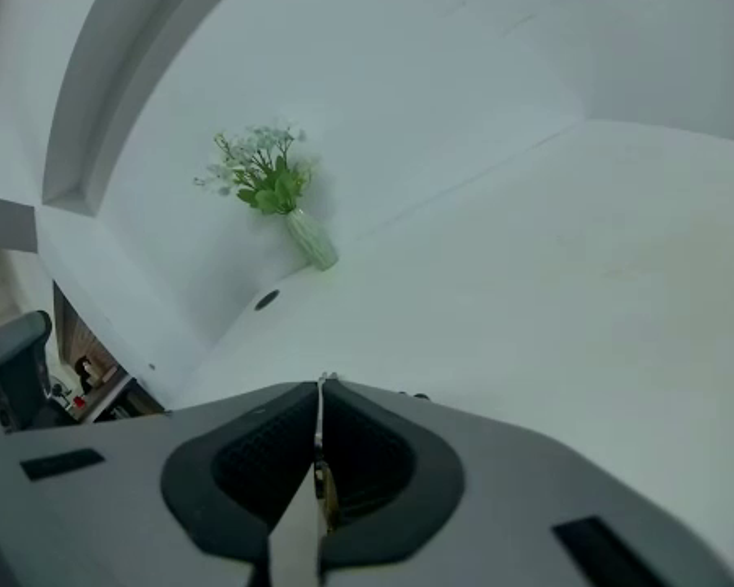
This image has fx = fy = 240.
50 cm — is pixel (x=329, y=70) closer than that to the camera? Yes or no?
Yes
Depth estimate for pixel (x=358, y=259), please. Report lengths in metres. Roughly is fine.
0.41 m
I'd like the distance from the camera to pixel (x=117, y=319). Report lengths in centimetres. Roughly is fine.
61 cm
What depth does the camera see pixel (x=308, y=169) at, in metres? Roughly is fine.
0.37 m
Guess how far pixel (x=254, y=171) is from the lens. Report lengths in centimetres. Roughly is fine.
30 cm
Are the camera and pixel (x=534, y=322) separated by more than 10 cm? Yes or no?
Yes
